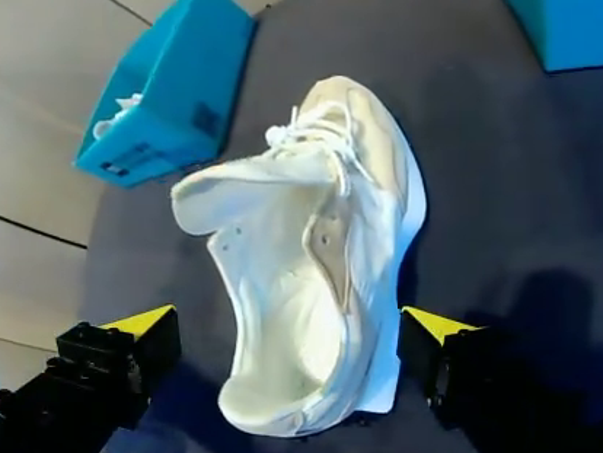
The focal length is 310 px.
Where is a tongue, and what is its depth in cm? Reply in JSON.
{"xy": [222, 192], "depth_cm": 15.8}
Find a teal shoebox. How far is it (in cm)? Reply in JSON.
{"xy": [174, 82], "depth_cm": 36.9}
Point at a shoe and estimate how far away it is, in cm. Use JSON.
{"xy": [313, 220], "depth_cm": 15.2}
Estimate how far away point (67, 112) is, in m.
1.353
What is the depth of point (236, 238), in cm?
19.3
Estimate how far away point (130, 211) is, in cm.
58.6
